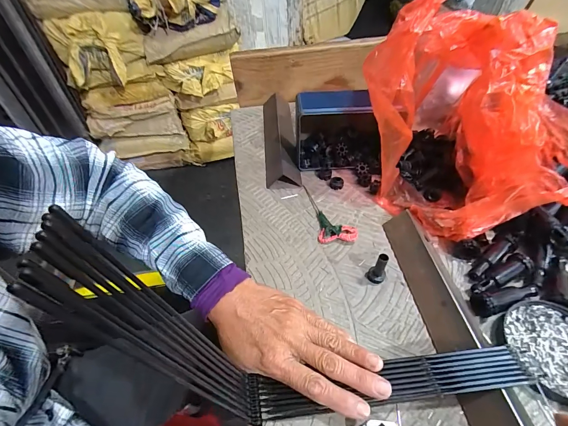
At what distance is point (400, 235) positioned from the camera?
14.25 inches

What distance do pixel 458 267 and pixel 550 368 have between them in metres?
0.112

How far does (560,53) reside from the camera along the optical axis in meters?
0.571

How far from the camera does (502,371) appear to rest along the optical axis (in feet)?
0.794

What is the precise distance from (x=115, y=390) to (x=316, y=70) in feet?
2.035

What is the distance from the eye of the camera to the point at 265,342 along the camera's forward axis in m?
0.263

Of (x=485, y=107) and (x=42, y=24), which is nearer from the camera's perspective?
(x=485, y=107)

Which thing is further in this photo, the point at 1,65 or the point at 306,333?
the point at 1,65

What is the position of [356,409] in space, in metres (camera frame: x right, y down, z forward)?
(0.054, 0.146, 0.231)

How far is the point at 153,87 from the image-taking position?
1.617 metres

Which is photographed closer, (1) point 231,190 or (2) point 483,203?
(2) point 483,203

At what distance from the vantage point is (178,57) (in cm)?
156.1

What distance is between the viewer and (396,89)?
36.3 cm

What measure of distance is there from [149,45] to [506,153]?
1.654m

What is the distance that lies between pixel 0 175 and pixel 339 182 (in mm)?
354

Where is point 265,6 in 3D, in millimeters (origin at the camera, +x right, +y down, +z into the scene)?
(-124, -1371, 2056)

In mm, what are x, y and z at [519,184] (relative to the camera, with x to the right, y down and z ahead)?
(249, -30, 328)

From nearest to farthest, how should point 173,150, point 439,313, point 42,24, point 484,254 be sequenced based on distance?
1. point 439,313
2. point 484,254
3. point 42,24
4. point 173,150

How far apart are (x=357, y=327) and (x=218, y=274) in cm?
14.2

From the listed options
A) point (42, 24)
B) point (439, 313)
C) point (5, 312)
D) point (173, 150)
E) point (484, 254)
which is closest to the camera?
point (5, 312)

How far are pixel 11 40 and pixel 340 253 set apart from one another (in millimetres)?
1798

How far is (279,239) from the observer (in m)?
0.376

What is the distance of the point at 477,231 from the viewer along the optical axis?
1.121 feet
